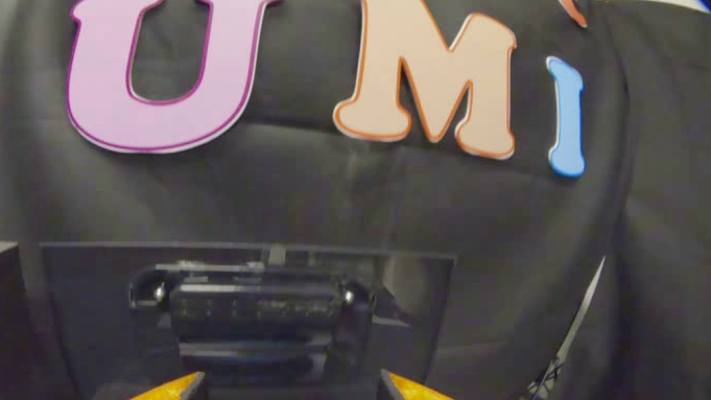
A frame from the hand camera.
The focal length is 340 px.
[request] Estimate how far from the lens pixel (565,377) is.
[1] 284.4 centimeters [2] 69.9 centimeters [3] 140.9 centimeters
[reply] 2
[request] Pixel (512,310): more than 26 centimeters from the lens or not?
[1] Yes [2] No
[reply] 1
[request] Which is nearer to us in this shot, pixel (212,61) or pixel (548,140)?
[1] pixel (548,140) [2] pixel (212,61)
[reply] 2
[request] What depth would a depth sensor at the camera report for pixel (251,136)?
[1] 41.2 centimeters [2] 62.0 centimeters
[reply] 1
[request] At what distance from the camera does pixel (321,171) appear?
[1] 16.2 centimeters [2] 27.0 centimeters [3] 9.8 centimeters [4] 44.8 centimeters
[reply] 4
